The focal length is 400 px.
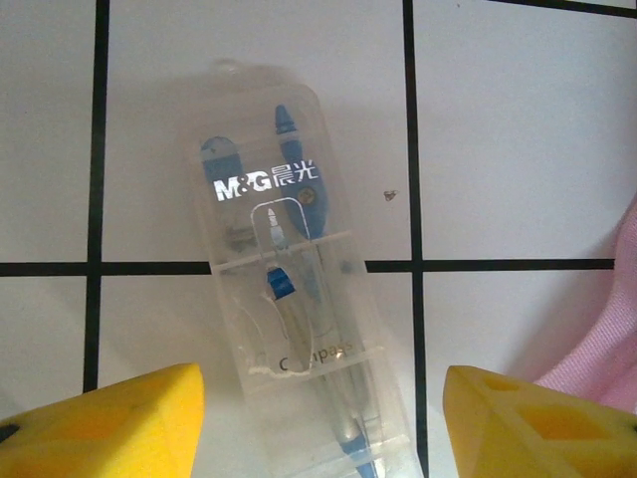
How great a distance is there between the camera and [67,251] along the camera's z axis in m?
0.112

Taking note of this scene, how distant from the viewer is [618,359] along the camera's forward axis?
14.1 centimetres

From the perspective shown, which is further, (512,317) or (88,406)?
(512,317)

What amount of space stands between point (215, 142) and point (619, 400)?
165 millimetres

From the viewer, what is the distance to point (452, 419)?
9.0cm

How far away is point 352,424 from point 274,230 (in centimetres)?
6.6

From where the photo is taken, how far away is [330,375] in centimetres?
12.3

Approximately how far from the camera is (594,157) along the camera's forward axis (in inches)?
5.78

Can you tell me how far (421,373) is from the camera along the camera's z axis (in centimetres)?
12.8

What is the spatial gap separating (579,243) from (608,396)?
5.5cm

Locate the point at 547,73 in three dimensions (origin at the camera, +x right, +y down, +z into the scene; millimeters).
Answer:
(87, -63, 146)

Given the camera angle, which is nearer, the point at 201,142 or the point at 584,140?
the point at 201,142

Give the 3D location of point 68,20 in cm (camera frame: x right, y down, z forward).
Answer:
(-7.4, -6.6, 11.7)

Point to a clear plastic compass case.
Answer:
(298, 298)

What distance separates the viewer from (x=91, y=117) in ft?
0.380

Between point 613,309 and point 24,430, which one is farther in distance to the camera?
point 613,309

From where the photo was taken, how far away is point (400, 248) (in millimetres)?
130

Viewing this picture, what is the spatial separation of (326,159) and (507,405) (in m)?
0.086
